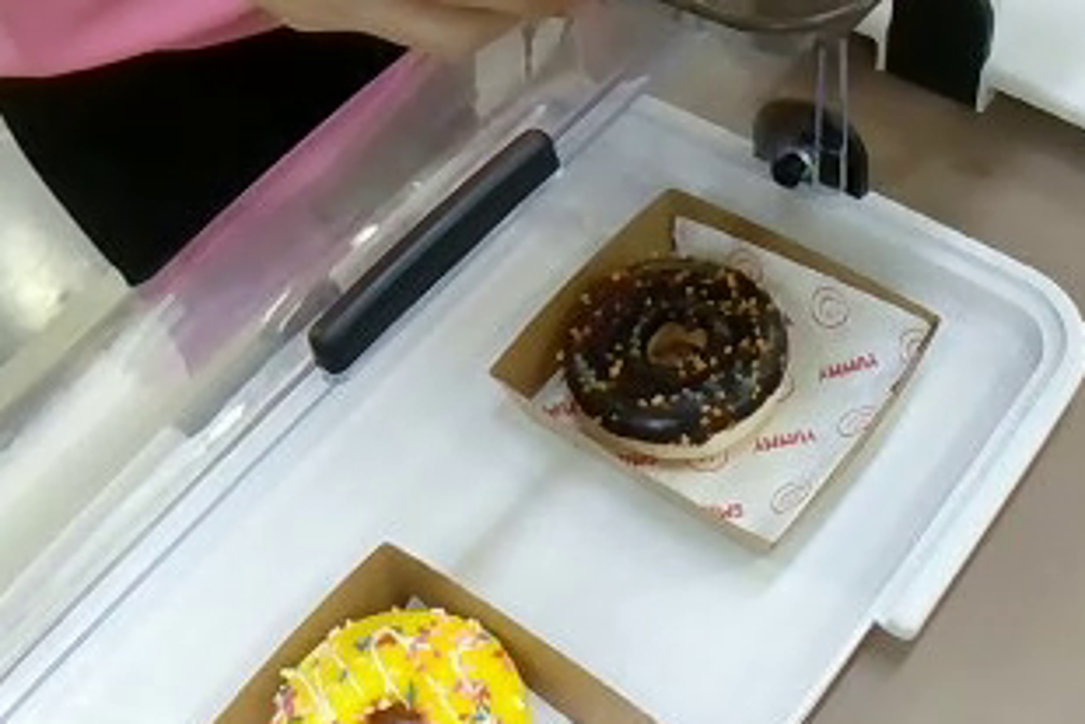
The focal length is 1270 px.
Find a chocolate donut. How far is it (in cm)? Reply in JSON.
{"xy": [680, 344], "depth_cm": 52.3}
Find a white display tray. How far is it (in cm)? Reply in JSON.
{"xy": [414, 452], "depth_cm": 52.8}
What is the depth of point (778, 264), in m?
0.543
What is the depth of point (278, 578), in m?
0.505
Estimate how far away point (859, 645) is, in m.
0.472
